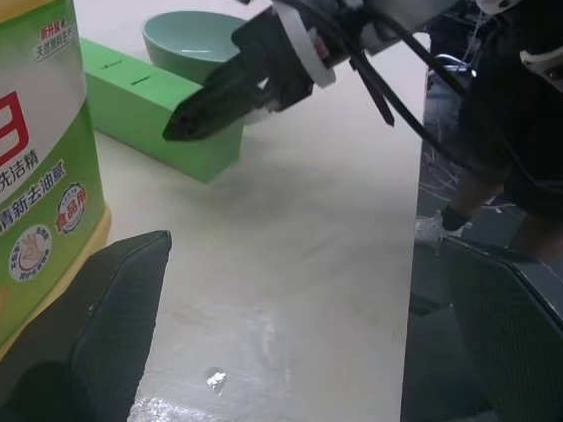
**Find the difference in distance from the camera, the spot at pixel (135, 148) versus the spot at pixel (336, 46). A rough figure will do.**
Approximately 4 inches.

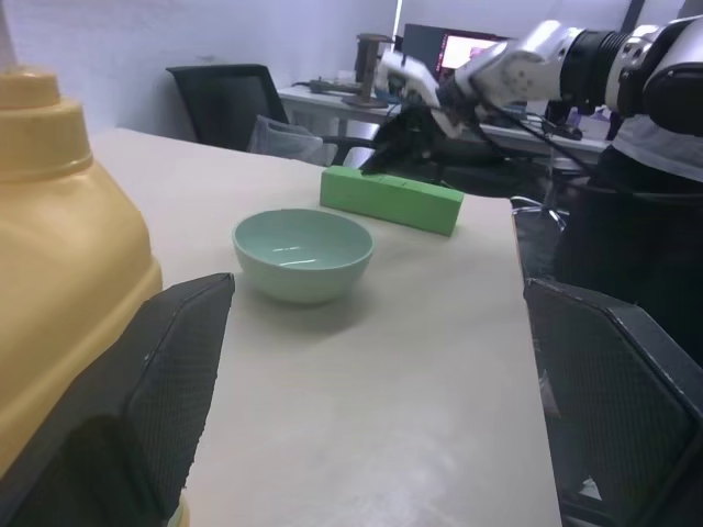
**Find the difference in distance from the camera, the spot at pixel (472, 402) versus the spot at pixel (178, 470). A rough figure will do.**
Approximately 10 inches.

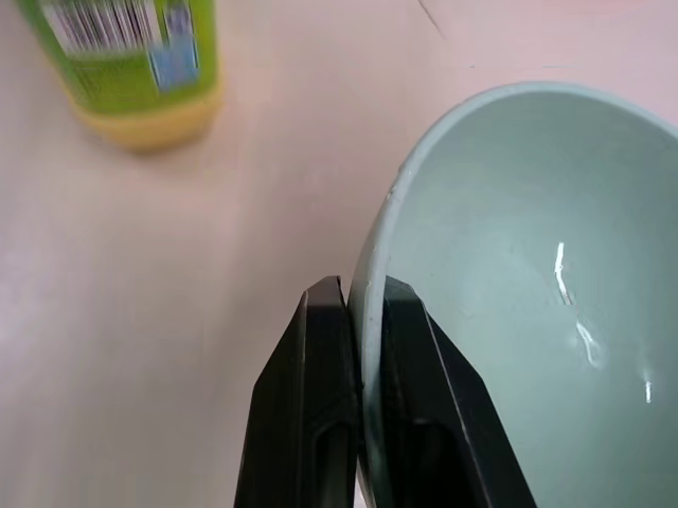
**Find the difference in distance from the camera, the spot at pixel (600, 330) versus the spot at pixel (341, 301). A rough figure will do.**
Approximately 3 inches.

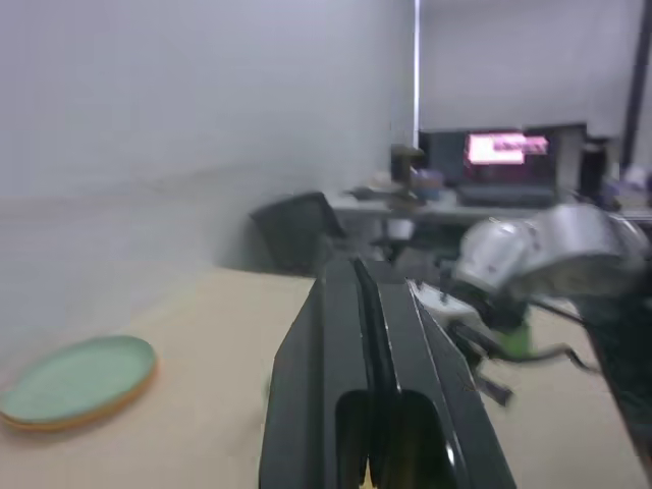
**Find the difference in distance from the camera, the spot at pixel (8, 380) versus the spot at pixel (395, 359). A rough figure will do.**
Approximately 19 inches.

